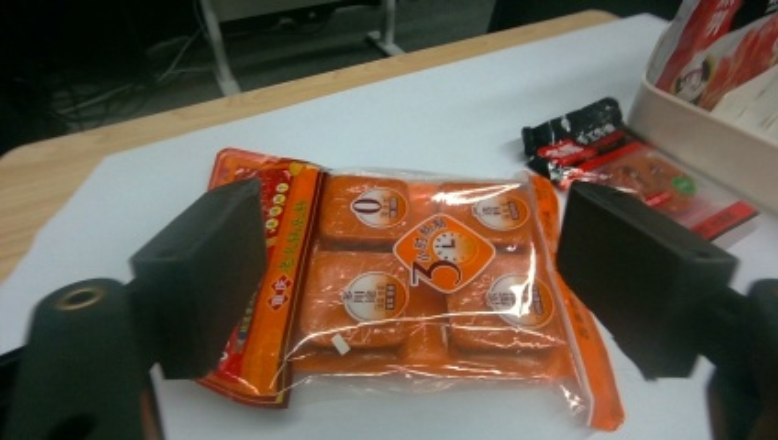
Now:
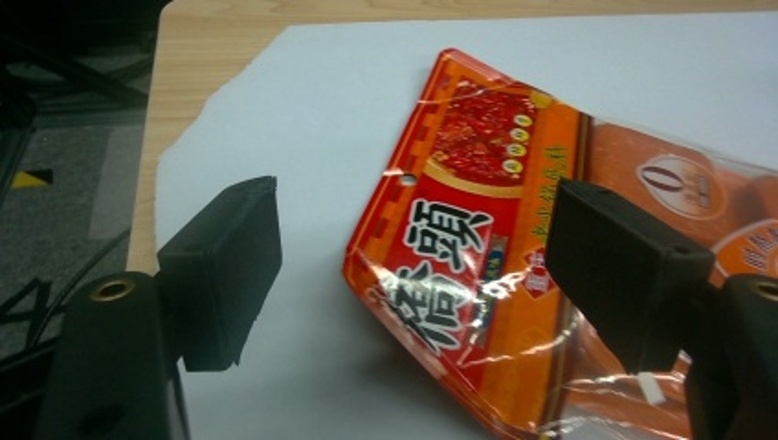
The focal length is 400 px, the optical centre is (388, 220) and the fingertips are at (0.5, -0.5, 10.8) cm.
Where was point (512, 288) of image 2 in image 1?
[263, 308]
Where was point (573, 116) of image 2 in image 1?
[314, 176]
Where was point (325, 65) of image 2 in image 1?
[136, 182]
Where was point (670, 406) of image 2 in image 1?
[354, 352]
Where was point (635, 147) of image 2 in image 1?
[352, 188]
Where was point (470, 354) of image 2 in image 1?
[232, 360]
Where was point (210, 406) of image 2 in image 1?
out of view
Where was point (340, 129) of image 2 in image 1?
[147, 230]
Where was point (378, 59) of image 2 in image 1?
[180, 166]
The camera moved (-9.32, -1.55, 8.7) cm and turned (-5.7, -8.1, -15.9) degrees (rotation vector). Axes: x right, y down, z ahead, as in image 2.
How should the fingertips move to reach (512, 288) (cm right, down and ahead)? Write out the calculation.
Match in image 1: (263, 308)
Lens distortion: small
Without the rotation = (263, 308) rotated by (5.7, 8.1, 15.9) degrees = (311, 237)
Parallax in x = 311 - 512 = -201 px
Pixels from centre = 311 - 388 = -77 px
Depth = (focal length · move right - pixels from centre · move ahead) / parallax = (400 · (-9.32) - (-77) · 8.7) / (-201) = (-3728 - (-669.9)) / (-201) = -3058.1 / (-201) = 15.2 cm
Right of the camera = (x - centre x) · depth / focal length = (512 - 388) · 15.2 / 400 = 4.7 cm
Down from the camera = (y - centre y) · depth / focal length = (288 - 220) · 15.2 / 400 = 2.6 cm
From the fingertips = (right, down, depth) - fingertips = (4.7, 2.6, 15.2) - (0.5, -0.5, 10.8) = (4.2, 3.1, 4.4) cm
Between the fingers? no
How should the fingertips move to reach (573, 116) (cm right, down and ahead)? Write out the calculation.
Match in image 1: (314, 176)
Lens distortion: small
Without the rotation = (314, 176) rotated by (5.7, 8.1, 15.9) degrees = (390, 125)
Parallax in x = 390 - 573 = -183 px
Pixels from centre = 390 - 388 = 2 px
Depth = (focal length · move right - pixels from centre · move ahead) / parallax = (400 · (-9.32) - 2 · 8.7) / (-183) = (-3728 - 17.4) / (-183) = -3745.4 / (-183) = 20.5 cm
Right of the camera = (x - centre x) · depth / focal length = (573 - 388) · 20.5 / 400 = 9.5 cm
Down from the camera = (y - centre y) · depth / focal length = (116 - 220) · 20.5 / 400 = -5.3 cm
From the fingertips = (right, down, depth) - fingertips = (9.5, -5.3, 20.5) - (0.5, -0.5, 10.8) = (9.0, -4.8, 9.7) cm
Between the fingers? no
